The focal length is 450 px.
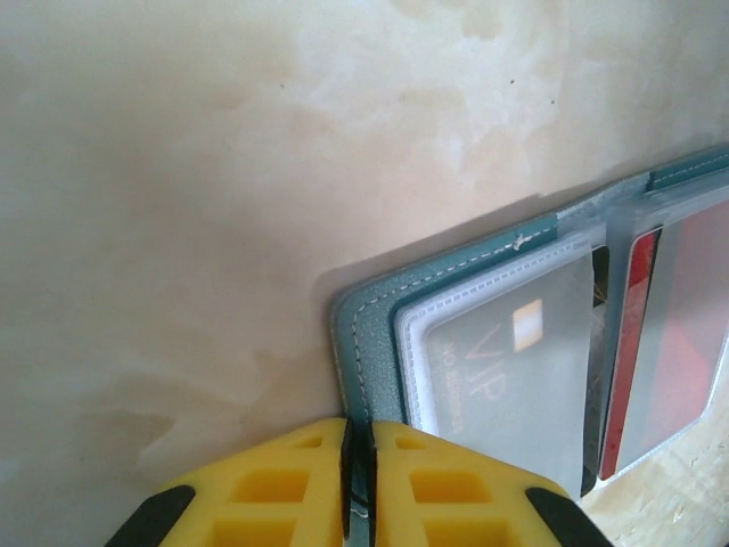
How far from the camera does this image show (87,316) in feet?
0.204

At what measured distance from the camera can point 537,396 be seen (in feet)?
0.374

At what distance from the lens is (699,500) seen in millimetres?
275

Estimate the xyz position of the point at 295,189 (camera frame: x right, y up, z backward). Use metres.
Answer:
(-0.010, 0.014, -0.072)

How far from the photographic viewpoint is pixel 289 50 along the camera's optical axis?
65mm

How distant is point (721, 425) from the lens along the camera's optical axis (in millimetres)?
248

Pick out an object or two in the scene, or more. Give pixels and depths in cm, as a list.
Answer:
- grey VIP card (513, 376): 10.7 cm
- card holder (370, 342): 8.5 cm
- red card (672, 331): 13.8 cm

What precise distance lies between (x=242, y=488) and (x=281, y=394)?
0.019 meters

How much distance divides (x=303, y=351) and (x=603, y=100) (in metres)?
0.092

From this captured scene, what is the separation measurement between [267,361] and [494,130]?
0.064m

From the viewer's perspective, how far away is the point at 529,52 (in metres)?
0.089

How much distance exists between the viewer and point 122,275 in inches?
2.47

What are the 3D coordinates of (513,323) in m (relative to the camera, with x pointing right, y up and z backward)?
(0.035, -0.010, -0.101)

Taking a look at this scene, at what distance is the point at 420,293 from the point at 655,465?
198 millimetres

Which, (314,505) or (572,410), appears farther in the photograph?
(572,410)

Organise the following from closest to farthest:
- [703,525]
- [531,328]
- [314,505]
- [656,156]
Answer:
[314,505]
[531,328]
[656,156]
[703,525]

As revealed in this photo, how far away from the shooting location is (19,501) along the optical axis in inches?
2.56

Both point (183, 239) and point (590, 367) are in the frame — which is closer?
point (183, 239)
